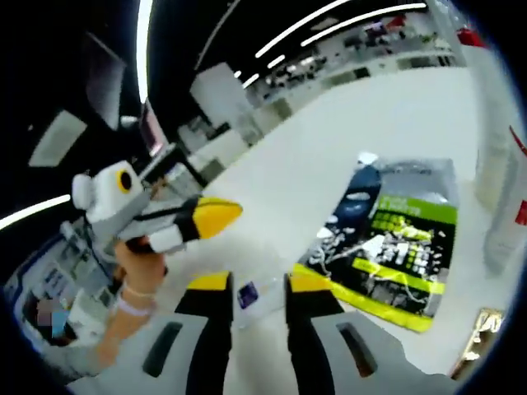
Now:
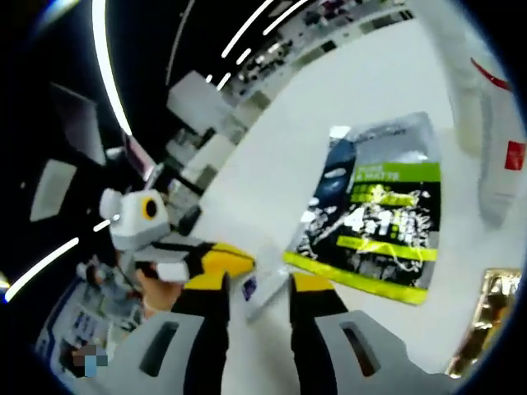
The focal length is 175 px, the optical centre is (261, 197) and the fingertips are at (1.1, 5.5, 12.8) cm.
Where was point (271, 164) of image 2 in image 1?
[288, 174]
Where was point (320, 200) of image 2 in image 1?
[339, 219]
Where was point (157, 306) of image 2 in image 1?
[138, 288]
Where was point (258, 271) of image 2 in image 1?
[261, 279]
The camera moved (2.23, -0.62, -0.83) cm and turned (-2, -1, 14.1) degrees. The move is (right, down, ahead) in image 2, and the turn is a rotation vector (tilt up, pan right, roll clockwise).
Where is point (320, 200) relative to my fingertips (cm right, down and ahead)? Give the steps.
Match in image 1: (339, 219)
Lens distortion: too large to triangulate
Depth ≈ 15.5 cm
Right of the camera ≈ 5.5 cm
Down from the camera ≈ 0.3 cm
Offset = (right, down, depth) - fingertips = (5.5, 0.3, 15.5) - (1.1, 5.5, 12.8) = (4.4, -5.2, 2.7) cm
Would the fingertips close on that exact spot? no
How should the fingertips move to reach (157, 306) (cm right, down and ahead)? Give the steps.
Match in image 1: (138, 288)
Lens distortion: too large to triangulate
Depth ≈ 18.7 cm
Right of the camera ≈ -15.3 cm
Down from the camera ≈ 16.2 cm
Offset = (right, down, depth) - fingertips = (-15.3, 16.2, 18.7) - (1.1, 5.5, 12.8) = (-16.4, 10.7, 5.9) cm
Would the fingertips close on that exact spot? no
